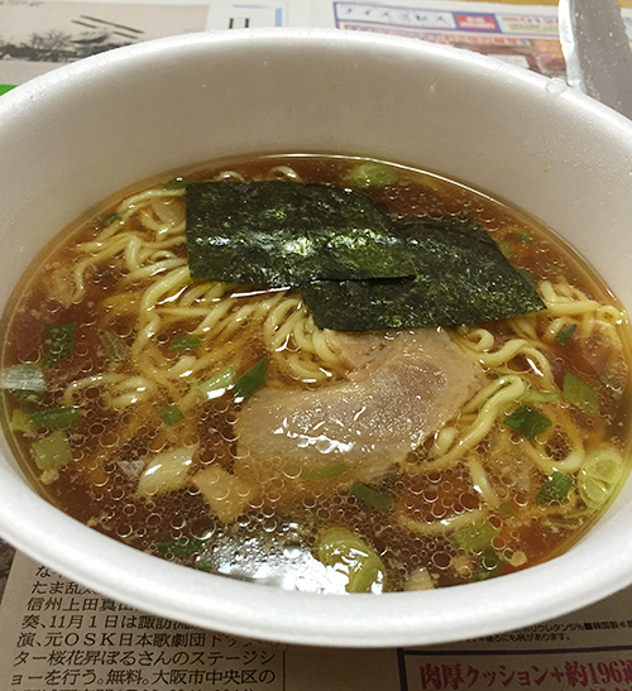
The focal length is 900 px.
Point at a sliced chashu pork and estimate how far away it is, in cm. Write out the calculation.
Pixel: (354, 414)
Endpoints: (238, 475), (465, 356)
Span in pixels = sqrt((465 - 238)^2 + (475 - 356)^2) = 256 px
Real span ≈ 5.1 cm
Depth = focal length * real span / span in pixels = 900 * 5.1 / 256 = 17.9 cm
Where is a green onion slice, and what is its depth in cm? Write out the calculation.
Pixel: (352, 560)
Endpoints: (321, 533), (382, 588)
Span in pixels = sqrt((382 - 321)^2 + (588 - 533)^2) = 82 px
Real span ≈ 1.5 cm
Depth = focal length * real span / span in pixels = 900 * 1.5 / 82 = 16.5 cm
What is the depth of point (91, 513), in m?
0.164
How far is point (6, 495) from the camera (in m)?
0.138
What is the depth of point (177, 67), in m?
0.200
